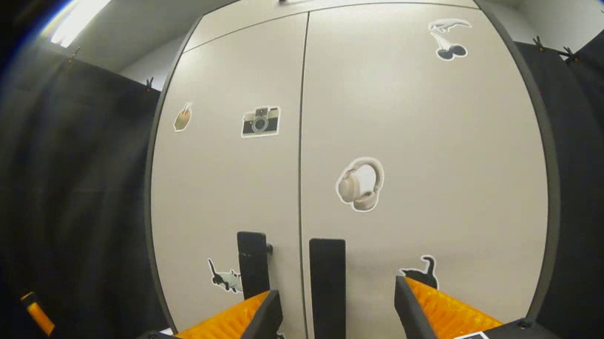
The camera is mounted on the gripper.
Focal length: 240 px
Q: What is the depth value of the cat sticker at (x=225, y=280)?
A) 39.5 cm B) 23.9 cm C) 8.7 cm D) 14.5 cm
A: B)
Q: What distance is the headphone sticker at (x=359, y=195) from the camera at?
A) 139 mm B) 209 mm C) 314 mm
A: B)
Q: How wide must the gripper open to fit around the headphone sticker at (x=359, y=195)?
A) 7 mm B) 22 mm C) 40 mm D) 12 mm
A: C)
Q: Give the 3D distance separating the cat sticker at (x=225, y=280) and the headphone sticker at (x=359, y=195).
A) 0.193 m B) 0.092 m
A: A)
